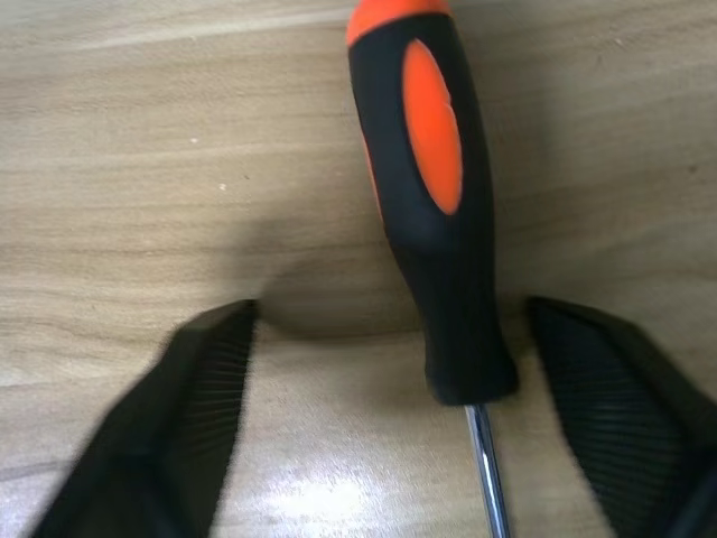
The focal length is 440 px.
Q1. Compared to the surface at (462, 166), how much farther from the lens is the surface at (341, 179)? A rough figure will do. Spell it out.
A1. Twenty millimetres.

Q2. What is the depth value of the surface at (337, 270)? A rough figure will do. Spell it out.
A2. One hundred seven millimetres.

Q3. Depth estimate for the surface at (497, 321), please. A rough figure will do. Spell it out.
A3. Ninety-four millimetres.

